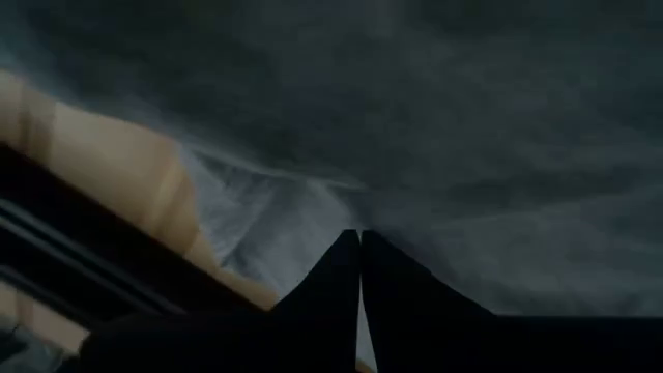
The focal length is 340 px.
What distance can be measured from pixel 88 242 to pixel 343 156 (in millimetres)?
122

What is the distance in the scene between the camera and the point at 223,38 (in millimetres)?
101

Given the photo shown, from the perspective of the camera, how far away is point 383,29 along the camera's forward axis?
9.0 cm

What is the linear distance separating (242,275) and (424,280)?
3.98 inches

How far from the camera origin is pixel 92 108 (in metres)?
0.12

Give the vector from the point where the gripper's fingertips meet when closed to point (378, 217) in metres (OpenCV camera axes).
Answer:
(0.005, -0.010, 0.007)

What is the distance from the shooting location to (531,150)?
97 millimetres

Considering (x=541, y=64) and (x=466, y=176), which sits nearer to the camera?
(x=541, y=64)

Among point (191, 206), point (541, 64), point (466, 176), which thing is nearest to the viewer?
point (541, 64)

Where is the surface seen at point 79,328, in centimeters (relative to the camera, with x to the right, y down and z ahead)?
(-17.9, 9.8, 23.3)

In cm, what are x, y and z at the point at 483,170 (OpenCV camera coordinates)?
(4.6, -0.6, 10.3)

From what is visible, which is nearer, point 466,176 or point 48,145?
point 466,176

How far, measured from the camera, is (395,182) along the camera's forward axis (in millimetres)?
111

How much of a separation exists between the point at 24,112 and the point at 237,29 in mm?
105

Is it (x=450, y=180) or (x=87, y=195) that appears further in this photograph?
(x=87, y=195)

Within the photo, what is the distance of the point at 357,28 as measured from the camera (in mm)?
91

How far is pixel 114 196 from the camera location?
0.489 feet

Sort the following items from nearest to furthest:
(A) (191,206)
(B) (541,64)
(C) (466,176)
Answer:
(B) (541,64)
(C) (466,176)
(A) (191,206)

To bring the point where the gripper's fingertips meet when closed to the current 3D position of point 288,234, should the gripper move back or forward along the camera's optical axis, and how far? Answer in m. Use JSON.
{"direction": "forward", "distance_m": 0.024}

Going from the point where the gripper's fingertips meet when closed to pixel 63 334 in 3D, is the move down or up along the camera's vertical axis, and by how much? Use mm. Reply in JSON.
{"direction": "down", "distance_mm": 88}

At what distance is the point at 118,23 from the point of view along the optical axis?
10.5cm

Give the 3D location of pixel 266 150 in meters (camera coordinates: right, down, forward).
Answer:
(-0.023, -0.013, 0.114)

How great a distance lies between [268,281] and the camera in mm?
151

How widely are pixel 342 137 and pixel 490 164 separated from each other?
0.05 m

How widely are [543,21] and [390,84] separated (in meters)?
0.04

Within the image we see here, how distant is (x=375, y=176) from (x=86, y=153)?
0.396 feet

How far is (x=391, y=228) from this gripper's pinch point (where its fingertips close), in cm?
1.4
